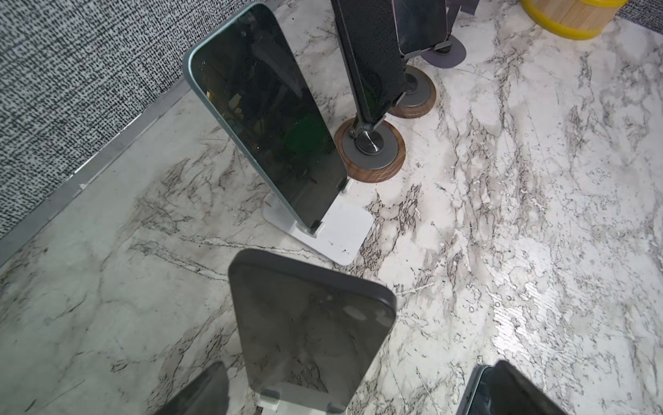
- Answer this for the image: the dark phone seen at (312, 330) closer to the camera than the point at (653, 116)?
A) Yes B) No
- A) Yes
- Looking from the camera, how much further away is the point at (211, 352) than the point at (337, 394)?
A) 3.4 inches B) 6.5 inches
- A) 3.4 inches
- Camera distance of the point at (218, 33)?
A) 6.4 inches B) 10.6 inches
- A) 6.4 inches
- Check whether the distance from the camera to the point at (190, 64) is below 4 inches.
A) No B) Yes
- A) No
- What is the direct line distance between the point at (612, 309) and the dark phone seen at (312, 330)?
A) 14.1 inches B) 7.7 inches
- A) 14.1 inches
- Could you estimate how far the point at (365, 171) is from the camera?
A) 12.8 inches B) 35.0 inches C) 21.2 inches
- A) 12.8 inches
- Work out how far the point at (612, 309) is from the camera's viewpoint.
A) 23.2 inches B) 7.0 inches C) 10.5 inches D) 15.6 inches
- C) 10.5 inches
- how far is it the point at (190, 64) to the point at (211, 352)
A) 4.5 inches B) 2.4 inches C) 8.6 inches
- C) 8.6 inches
